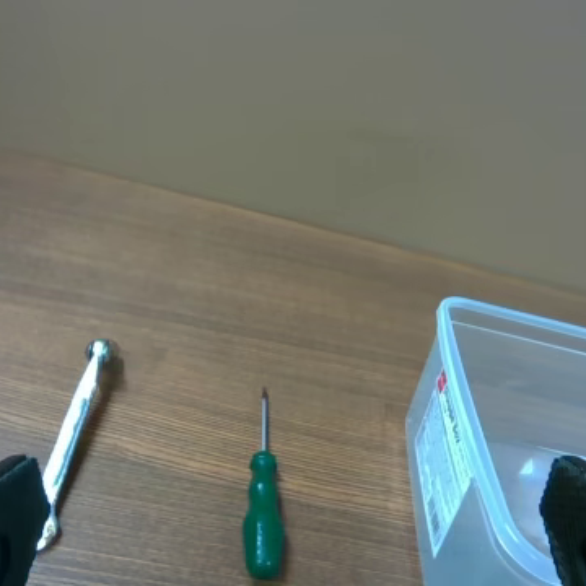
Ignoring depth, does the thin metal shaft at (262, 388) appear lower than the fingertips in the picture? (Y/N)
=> N
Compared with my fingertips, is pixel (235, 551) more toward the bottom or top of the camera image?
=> bottom
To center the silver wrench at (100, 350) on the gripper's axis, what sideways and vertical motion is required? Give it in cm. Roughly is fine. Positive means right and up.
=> [-13, -11]
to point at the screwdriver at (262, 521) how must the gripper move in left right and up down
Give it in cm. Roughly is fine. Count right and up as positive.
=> [-2, -14]
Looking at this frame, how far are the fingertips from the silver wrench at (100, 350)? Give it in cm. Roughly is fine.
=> 27
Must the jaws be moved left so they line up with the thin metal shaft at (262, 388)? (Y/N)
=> Y
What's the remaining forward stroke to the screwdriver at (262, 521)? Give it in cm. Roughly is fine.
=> 11
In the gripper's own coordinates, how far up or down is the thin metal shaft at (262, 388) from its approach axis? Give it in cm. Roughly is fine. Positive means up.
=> -15
